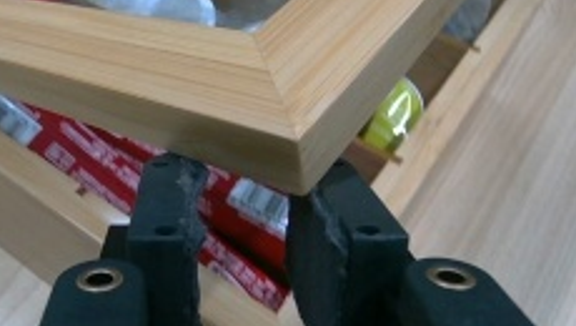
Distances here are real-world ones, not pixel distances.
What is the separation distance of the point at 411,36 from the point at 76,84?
6.9 cm

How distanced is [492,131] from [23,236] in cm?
23.6

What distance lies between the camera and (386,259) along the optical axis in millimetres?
81

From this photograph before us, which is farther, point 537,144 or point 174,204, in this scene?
point 537,144

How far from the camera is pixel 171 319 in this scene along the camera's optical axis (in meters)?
0.081

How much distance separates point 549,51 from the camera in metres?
0.356

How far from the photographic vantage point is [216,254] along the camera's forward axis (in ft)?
0.576

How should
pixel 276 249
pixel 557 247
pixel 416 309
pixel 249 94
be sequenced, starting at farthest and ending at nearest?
1. pixel 557 247
2. pixel 276 249
3. pixel 249 94
4. pixel 416 309

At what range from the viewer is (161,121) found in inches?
3.88

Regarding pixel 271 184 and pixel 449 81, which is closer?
pixel 271 184

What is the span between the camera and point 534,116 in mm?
315

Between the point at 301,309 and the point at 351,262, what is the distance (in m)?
0.025

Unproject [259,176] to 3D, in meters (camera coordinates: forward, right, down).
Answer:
(0.097, -0.005, 0.003)

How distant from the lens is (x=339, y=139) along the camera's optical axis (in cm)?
10.2

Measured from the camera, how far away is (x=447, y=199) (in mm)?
269

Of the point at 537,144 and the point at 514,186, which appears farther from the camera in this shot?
the point at 537,144

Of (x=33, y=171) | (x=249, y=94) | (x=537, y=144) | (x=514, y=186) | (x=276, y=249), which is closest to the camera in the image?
(x=249, y=94)

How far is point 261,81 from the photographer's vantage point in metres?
0.099

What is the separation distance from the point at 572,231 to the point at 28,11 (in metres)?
0.245

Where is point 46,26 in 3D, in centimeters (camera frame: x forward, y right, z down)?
(12.1, -5.6, -3.2)

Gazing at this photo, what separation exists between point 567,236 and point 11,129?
9.46 inches

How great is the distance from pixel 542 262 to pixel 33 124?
0.218 m

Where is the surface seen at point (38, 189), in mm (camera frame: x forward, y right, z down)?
(154, -74, 8)
